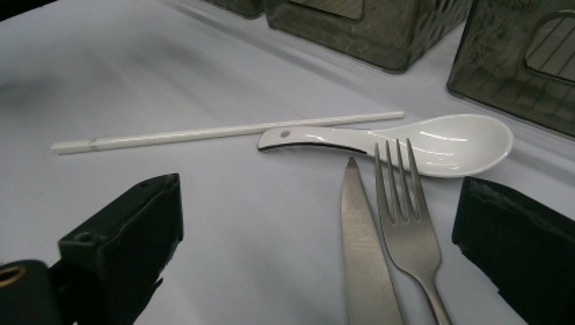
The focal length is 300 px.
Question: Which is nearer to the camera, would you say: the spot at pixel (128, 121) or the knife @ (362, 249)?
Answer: The knife @ (362, 249)

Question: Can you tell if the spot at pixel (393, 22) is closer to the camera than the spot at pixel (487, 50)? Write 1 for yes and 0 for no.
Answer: 0

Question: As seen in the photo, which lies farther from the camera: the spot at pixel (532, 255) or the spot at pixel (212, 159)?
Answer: The spot at pixel (212, 159)

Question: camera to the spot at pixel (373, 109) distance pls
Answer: Approx. 19.5cm

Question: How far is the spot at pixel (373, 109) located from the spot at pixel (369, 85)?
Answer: Approx. 2.4cm

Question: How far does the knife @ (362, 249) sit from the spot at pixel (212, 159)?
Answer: Approx. 10.8cm

